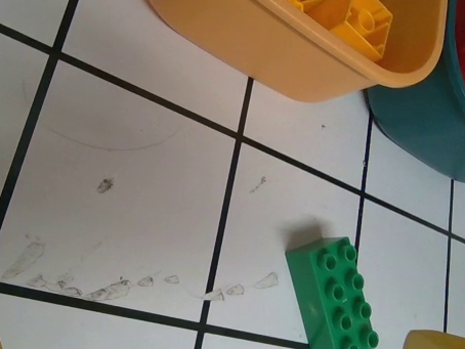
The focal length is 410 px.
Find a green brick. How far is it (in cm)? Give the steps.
Position in the image: (333, 303)
Edge pixels: (300, 312), (364, 295)
Apparent size = √((364 − 300)² + (312 − 295)²) = 66 px
Actual size ≈ 3.5 cm
Depth = focal length × actual size / apparent size = 410 × 3.5 / 66 = 21.7 cm
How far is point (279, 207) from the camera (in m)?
0.226
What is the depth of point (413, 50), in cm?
21.1
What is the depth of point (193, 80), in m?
0.208
